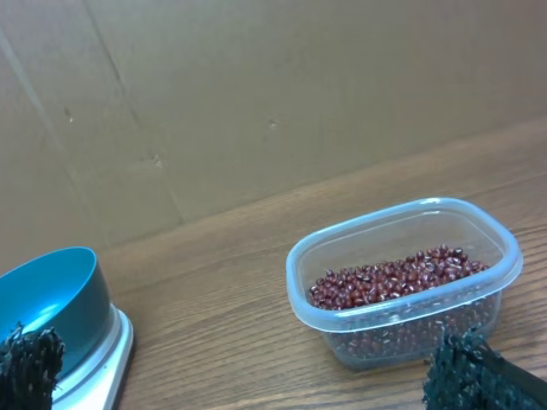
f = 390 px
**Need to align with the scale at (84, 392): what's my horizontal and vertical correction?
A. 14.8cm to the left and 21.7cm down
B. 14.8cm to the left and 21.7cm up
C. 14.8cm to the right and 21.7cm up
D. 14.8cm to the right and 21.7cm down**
A. 14.8cm to the left and 21.7cm down

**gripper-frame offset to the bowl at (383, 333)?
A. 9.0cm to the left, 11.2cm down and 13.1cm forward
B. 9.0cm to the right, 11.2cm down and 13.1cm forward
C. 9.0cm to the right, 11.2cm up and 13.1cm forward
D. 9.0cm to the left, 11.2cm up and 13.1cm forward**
B. 9.0cm to the right, 11.2cm down and 13.1cm forward

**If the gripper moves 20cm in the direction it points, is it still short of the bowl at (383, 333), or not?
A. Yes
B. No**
B. No

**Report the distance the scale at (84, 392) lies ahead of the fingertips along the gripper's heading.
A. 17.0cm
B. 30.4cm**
A. 17.0cm

